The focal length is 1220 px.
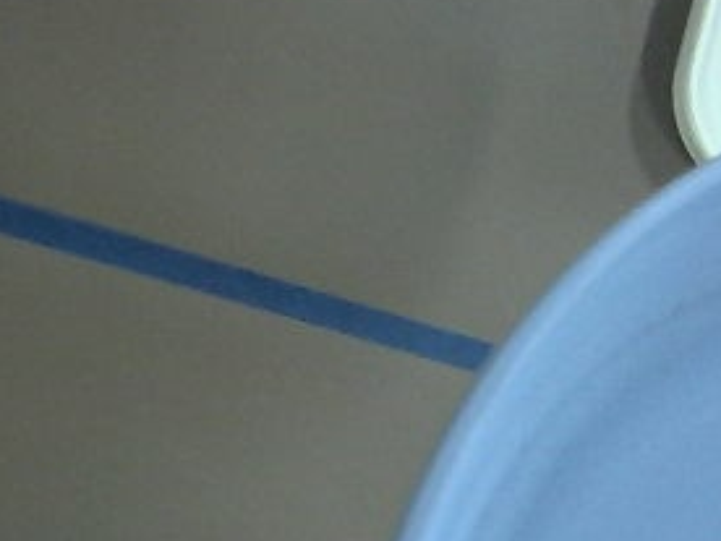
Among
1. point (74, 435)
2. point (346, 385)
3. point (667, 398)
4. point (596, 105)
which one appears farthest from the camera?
point (596, 105)

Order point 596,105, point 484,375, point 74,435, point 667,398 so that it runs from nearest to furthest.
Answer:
point 484,375, point 667,398, point 74,435, point 596,105

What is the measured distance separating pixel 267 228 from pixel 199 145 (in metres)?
0.031

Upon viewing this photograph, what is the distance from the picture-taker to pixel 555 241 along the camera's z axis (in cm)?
38.2

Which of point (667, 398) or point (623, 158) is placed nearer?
point (667, 398)

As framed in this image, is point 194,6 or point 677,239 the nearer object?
point 677,239

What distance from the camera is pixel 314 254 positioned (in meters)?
0.352

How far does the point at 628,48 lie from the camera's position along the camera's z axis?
1.280 feet

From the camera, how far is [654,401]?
0.648 feet

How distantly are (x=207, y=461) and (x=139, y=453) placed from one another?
2.0 cm

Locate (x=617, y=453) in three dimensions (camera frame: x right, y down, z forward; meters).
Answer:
(0.040, 0.028, 0.196)

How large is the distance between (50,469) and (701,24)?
0.794ft

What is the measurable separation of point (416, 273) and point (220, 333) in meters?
0.063

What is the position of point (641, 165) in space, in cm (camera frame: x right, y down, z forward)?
(8.8, -3.3, 39.3)

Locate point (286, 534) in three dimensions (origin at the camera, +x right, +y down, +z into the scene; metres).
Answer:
(-0.022, 0.076, 0.351)

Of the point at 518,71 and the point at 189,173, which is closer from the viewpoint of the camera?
the point at 189,173

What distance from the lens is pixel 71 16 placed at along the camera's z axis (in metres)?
0.323

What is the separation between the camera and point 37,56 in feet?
1.049

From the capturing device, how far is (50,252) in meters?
0.323

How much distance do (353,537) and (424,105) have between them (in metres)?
0.129

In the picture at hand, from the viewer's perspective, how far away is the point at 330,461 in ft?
1.168

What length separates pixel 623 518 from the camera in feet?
0.643

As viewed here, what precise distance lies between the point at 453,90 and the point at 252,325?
94mm
